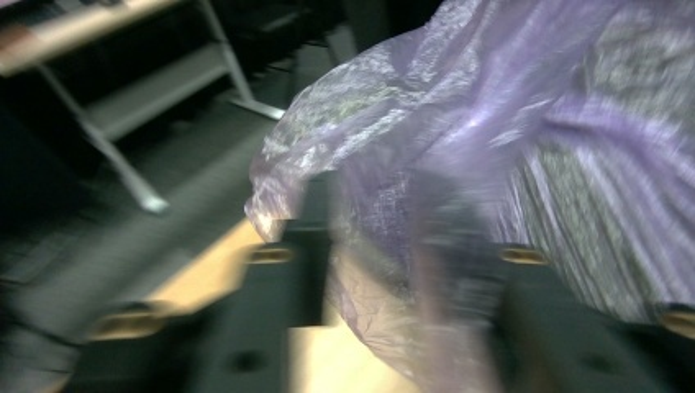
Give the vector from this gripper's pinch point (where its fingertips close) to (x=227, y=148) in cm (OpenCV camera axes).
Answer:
(-61.8, -24.8, 168.2)

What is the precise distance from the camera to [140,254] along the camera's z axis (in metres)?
1.382

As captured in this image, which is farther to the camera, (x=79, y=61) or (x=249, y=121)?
(x=249, y=121)

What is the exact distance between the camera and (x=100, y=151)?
1.677 m

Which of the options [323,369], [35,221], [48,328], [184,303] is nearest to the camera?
[323,369]

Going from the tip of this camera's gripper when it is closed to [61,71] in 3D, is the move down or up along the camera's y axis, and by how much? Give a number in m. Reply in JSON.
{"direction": "up", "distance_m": 0.532}

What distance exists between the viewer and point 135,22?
1639 millimetres

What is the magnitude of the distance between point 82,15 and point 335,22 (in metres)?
1.680

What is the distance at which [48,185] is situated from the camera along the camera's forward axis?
4.399ft

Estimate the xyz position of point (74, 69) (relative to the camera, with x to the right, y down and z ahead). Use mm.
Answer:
(-1187, -554, 1532)

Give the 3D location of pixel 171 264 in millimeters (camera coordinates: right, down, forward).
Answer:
(-656, 252, 1318)

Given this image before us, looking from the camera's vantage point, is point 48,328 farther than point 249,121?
No

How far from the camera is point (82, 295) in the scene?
4.225 feet

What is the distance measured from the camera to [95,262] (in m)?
1.394

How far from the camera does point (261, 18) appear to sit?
1802mm

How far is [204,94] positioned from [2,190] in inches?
41.81

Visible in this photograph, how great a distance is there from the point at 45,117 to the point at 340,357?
1767 millimetres

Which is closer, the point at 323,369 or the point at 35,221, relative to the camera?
the point at 323,369

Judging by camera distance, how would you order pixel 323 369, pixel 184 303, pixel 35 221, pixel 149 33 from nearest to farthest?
pixel 323 369
pixel 184 303
pixel 35 221
pixel 149 33

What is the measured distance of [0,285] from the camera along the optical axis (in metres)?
1.367

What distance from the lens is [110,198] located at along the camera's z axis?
5.501 feet

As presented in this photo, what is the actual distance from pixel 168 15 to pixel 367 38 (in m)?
1.030

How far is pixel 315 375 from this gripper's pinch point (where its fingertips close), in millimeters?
248

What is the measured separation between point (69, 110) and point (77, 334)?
2.883ft

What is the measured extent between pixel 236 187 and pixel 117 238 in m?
0.528

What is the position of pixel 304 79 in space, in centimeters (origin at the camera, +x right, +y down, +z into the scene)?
(-26.3, -71.0, 214.9)
